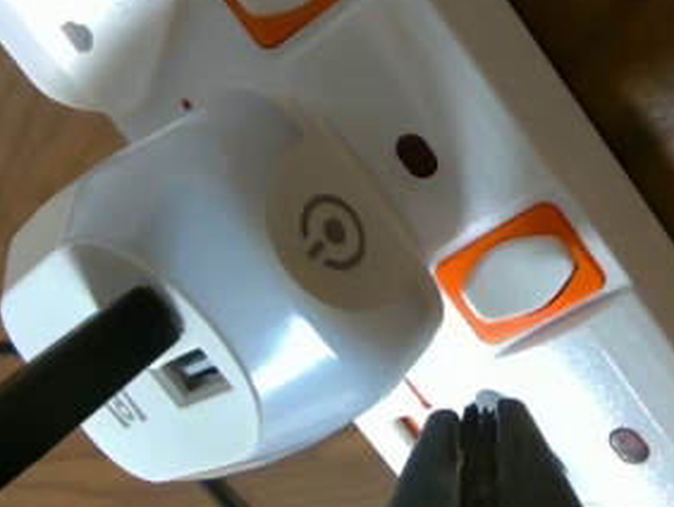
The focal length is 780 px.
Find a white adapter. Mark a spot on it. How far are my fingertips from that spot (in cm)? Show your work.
Where the fingertips would meet: at (447, 464), depth ≈ 9.5 cm
White adapter: at (235, 216), depth ≈ 8.8 cm
Ahead = object depth - fingertip depth = 8.8 - 9.5 = -0.7 cm
Right of the fingertips ≈ -2.4 cm
Down from the fingertips ≈ -3.1 cm
Straight-line distance = √(ahead² + right² + down²) = √((-0.7)² + (-2.4)² + (-3.1)²) = 4.0 cm
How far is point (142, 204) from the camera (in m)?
0.091
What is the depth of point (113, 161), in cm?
10.0
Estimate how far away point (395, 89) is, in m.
0.106
